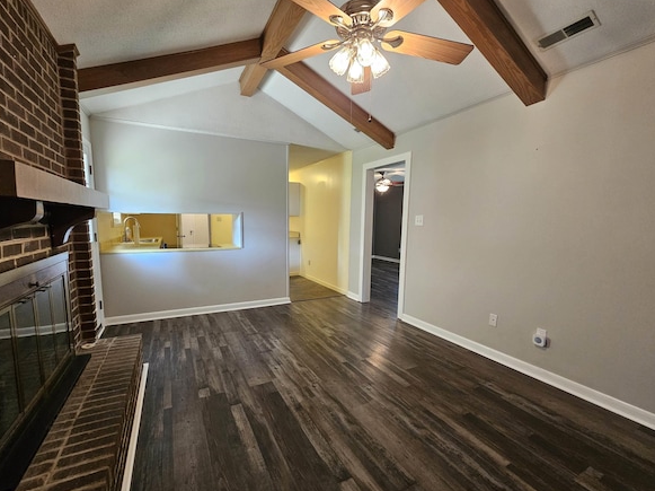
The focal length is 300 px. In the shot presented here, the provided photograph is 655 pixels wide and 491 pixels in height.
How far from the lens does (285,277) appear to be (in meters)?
4.58

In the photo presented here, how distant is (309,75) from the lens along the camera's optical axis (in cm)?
333

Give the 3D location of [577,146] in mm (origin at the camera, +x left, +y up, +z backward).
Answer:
(-1883, 748, -2324)

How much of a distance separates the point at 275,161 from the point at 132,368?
10.5 feet

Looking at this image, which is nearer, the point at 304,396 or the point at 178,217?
the point at 304,396

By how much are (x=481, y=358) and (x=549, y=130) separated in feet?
6.88

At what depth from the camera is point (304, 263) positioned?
6.58 meters

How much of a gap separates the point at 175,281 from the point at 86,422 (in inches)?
104

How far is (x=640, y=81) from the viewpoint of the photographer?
2.01 m

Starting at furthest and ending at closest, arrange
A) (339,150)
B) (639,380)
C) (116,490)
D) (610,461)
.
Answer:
(339,150)
(639,380)
(610,461)
(116,490)

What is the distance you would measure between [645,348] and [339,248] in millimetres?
3838

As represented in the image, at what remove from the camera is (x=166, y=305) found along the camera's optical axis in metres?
3.80

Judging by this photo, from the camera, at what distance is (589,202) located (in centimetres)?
228

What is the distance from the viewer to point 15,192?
786 mm

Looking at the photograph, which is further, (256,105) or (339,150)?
(339,150)

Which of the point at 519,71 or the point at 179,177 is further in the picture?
the point at 179,177

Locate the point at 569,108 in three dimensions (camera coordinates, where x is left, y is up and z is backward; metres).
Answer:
(-1.84, 1.04, -2.35)

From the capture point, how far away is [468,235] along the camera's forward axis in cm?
313

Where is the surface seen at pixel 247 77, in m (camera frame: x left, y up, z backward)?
(0.94, 1.95, -3.43)

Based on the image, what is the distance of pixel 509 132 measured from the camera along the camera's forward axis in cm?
276

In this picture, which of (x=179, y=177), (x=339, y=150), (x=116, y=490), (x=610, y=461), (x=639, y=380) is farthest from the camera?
(x=339, y=150)

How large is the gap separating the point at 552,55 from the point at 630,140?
2.67 feet

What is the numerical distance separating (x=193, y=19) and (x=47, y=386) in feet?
8.35
